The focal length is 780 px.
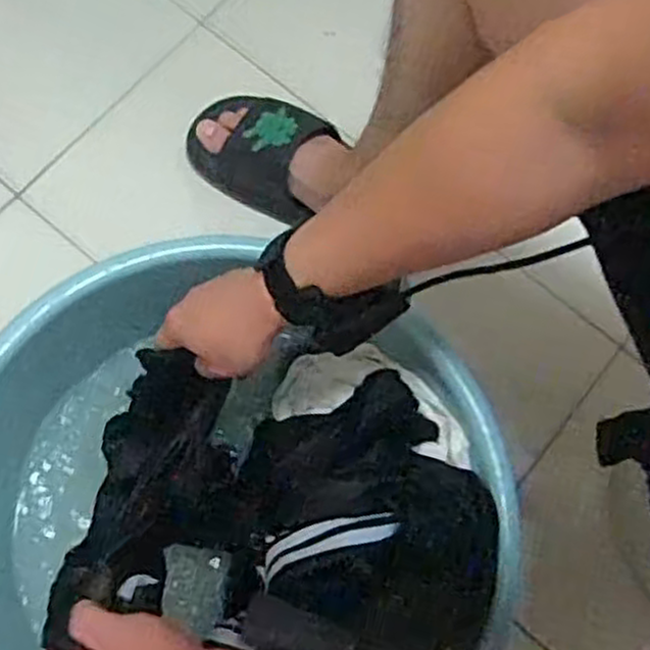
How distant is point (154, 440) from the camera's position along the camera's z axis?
0.708 meters

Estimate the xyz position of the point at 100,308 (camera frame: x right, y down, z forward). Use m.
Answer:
(-0.217, -0.016, 0.740)

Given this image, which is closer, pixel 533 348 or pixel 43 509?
pixel 43 509

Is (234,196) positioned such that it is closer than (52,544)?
No

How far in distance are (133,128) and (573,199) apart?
1.996ft

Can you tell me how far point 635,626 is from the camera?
75.1 centimetres

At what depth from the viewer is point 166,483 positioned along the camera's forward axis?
2.292 ft

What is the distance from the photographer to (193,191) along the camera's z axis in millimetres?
857

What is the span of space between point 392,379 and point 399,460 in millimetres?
68

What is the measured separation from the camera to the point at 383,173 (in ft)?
1.376

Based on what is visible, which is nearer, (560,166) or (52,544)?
(560,166)

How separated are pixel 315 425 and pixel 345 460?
43mm

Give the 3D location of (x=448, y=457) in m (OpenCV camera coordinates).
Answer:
(0.098, 0.106, 0.638)

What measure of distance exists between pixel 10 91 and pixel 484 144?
654mm

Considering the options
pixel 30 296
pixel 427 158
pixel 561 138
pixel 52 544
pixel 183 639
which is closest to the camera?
pixel 561 138

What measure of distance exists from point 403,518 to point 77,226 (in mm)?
472

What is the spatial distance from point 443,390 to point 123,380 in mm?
306

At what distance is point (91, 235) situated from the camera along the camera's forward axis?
0.831 m

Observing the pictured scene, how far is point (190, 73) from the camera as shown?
0.889 meters

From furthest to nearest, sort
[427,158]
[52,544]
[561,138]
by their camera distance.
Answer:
[52,544]
[427,158]
[561,138]

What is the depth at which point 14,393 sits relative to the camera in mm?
720

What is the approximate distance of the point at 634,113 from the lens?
34.4 centimetres

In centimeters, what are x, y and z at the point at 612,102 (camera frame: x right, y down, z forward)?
(12.2, -9.5, 34.3)
